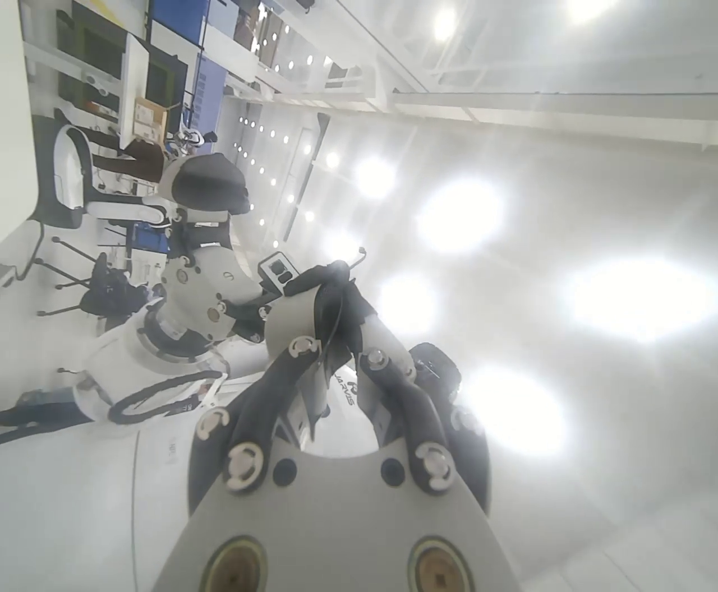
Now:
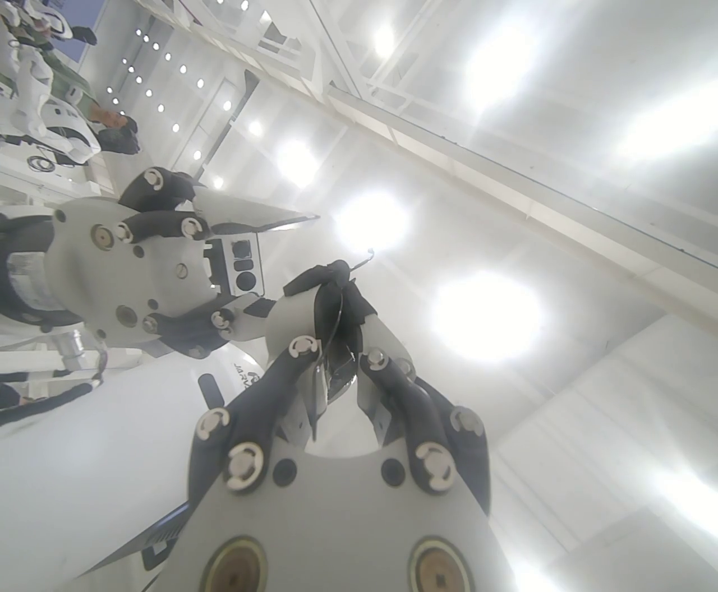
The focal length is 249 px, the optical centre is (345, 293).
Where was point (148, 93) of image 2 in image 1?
[252, 162]
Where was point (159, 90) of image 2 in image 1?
[259, 157]
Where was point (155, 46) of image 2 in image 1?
[252, 124]
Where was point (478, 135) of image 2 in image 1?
[585, 71]
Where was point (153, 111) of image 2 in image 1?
[257, 175]
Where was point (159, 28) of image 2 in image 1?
[253, 110]
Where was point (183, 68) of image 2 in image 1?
[272, 133]
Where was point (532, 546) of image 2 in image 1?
out of view
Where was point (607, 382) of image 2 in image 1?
out of view
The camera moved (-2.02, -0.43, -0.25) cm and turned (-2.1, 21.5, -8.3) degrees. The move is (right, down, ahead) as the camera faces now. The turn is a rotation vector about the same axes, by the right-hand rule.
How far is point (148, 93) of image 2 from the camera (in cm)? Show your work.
In image 1: (252, 162)
Lens distortion: small
Corrected for the turn = (252, 162) rotated by (2.1, -21.5, 8.3) degrees = (146, 93)
Shift in x = 146 - 148 = -2 px, too small to triangulate
Depth ≈ 559.9 cm
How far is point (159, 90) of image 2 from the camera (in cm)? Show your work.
In image 1: (259, 157)
Lens distortion: small
Corrected for the turn = (259, 157) rotated by (2.1, -21.5, 8.3) degrees = (158, 91)
Shift in x = 158 - 159 = -1 px, too small to triangulate
Depth ≈ 555.7 cm
